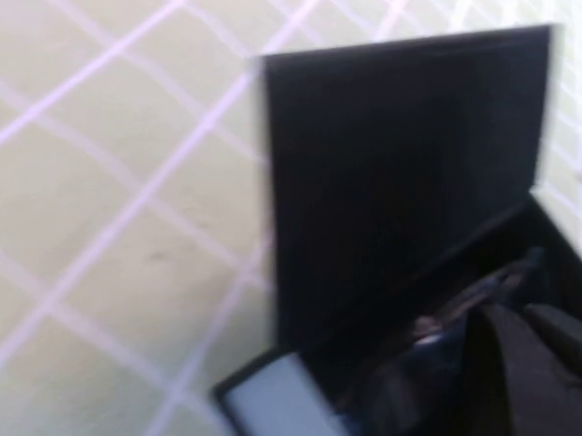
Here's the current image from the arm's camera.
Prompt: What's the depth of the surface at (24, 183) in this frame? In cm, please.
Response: 16.0 centimetres

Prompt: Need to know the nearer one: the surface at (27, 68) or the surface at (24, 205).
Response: the surface at (24, 205)

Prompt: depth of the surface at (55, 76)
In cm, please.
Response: 18.5 centimetres

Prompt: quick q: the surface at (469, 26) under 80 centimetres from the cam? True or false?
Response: true

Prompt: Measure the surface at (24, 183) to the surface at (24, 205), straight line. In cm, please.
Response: 0.7 centimetres

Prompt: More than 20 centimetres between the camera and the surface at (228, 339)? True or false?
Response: false

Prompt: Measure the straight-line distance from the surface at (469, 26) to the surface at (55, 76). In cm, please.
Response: 29.3 centimetres

